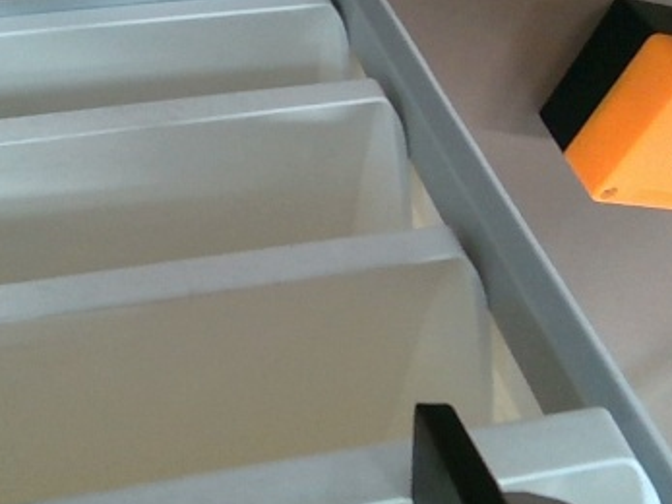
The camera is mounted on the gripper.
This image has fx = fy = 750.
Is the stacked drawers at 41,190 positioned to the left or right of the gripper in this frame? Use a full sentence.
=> Compared with the jaws, the stacked drawers at 41,190 is off to the left.
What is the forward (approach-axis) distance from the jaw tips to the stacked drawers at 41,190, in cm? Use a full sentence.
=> The axial distance from the jaws to the stacked drawers at 41,190 is 9.7cm.
